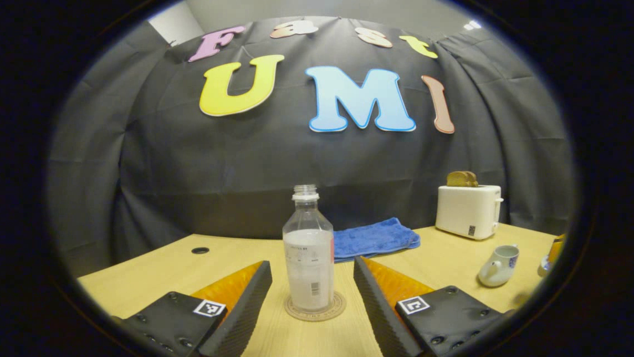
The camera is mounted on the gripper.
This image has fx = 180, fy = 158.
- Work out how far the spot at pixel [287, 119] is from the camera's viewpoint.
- 566 millimeters
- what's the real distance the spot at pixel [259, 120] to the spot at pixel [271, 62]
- 326 millimeters
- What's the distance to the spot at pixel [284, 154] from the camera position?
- 562 millimeters
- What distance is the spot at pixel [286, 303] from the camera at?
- 231 millimeters
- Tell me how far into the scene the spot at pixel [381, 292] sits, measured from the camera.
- 82 millimeters
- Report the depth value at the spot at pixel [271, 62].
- 578 millimeters
